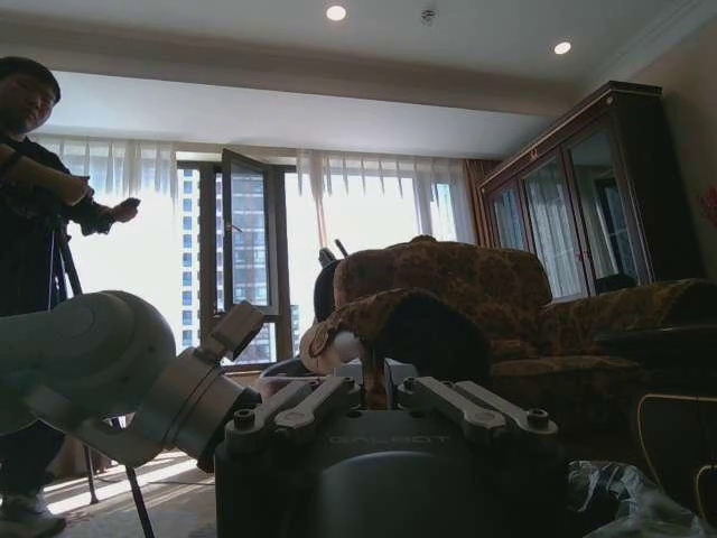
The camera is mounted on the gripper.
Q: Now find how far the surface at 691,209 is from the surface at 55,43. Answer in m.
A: 3.891 meters
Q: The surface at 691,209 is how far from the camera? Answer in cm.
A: 262.1 centimeters
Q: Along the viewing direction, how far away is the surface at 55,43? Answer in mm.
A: 2521 millimeters
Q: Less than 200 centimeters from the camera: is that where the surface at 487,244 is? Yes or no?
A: no
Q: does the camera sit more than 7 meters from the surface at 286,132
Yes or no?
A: no
